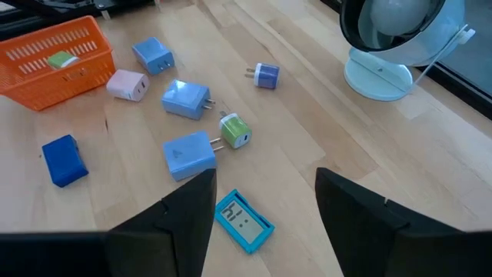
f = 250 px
How far does the orange tray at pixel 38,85 sit to either side of the jaws? Report lengths in cm. Use signs: + is right.
-29.1
Distance, please: fingertips to the blue block at pixel 67,168. Report lengths in cm.
29.5
Along the approach vector, what's the offset from the TCP to the orange tray? Report lengths in cm.
24.3
